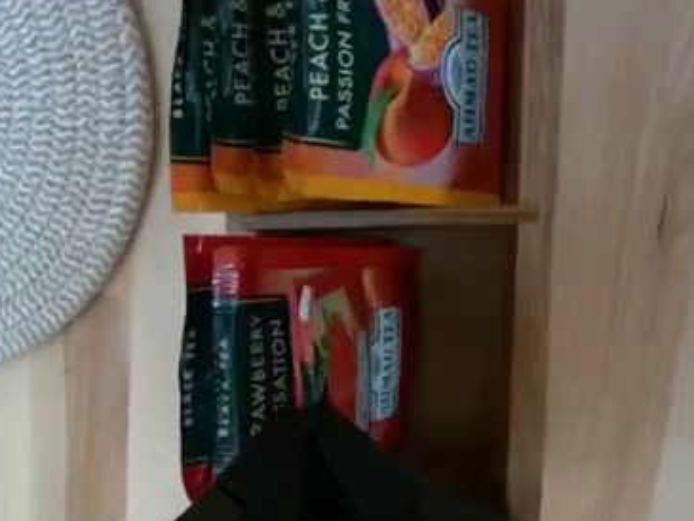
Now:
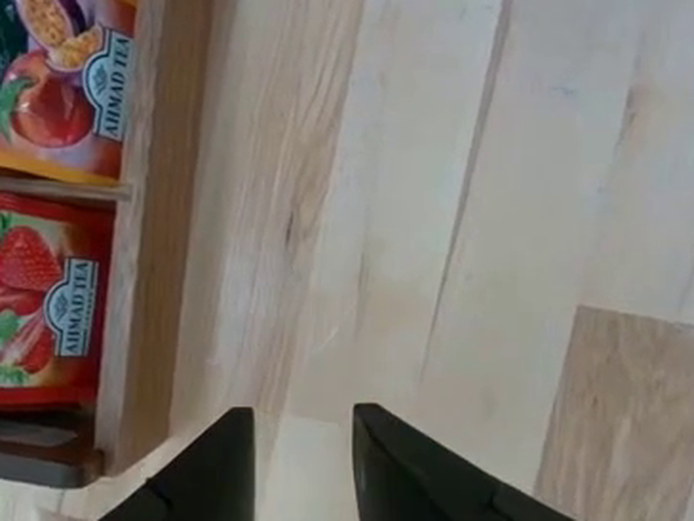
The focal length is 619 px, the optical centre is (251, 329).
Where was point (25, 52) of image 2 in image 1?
[388, 54]
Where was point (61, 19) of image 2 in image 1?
[416, 4]
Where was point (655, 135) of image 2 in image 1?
out of view
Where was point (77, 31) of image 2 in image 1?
[431, 16]
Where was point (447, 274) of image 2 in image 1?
out of view
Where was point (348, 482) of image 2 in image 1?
out of view
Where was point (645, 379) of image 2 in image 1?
out of view
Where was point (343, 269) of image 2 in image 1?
out of view
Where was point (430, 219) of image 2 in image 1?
out of view
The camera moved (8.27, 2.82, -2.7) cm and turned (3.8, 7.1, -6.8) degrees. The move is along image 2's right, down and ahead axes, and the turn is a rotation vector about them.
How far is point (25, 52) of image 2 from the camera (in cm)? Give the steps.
Match in image 1: (388, 54)
Lens distortion: small
Without the rotation = (388, 54) rotated by (-3.8, -7.1, 6.8) degrees = (335, 120)
Disparity in x = 335 - 25 = 310 px
Pixels from centre = 335 - 251 = 84 px
Depth = (focal length * move right - pixels from centre * move ahead) / disparity = (619 * 8.27 - 84 * (-2.7)) / 310 = (5119.13 - (-226.8)) / 310 = 5345.93 / 310 = 17.2 cm
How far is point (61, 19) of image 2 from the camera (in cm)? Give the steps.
Match in image 1: (416, 4)
Lens distortion: small
Without the rotation = (416, 4) rotated by (-3.8, -7.1, 6.8) degrees = (365, 79)
Disparity in x = 365 - 61 = 304 px
Pixels from centre = 365 - 251 = 114 px
Depth = (focal length * move right - pixels from centre * move ahead) / disparity = (619 * 8.27 - 114 * (-2.7)) / 304 = (5119.13 - (-307.8)) / 304 = 5426.93 / 304 = 17.9 cm
